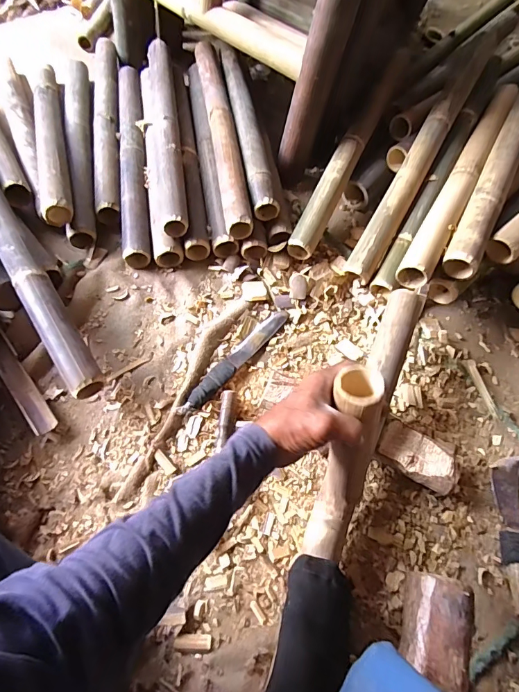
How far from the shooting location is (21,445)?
0.655 meters

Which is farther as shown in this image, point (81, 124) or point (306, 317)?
point (81, 124)

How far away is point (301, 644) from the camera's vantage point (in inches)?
18.20

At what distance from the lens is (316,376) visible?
1.397 feet

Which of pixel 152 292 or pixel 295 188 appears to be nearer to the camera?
pixel 152 292

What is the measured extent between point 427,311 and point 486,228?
0.186 meters

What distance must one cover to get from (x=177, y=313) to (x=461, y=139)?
70.8 centimetres

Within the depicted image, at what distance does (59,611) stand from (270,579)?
39.1 centimetres

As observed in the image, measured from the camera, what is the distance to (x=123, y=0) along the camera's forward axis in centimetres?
101.4

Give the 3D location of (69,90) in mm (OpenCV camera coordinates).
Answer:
(-481, -648, 1018)

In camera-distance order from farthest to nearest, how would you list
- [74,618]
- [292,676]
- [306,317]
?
[306,317], [292,676], [74,618]

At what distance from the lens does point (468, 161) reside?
80.9cm

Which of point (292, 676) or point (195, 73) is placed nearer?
point (292, 676)

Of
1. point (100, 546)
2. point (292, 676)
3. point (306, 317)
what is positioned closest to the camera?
point (100, 546)

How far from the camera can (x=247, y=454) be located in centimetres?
37.7

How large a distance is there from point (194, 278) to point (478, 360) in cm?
58.0

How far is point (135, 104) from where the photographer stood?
3.323 ft

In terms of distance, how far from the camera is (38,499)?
2.021 feet

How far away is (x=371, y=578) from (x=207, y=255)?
642mm

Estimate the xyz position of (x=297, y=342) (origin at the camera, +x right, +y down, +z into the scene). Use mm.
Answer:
(72, -6, 765)

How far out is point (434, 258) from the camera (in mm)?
692

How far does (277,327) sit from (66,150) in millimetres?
622

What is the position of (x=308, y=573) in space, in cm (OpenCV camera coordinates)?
(6.3, 29.1, 51.5)
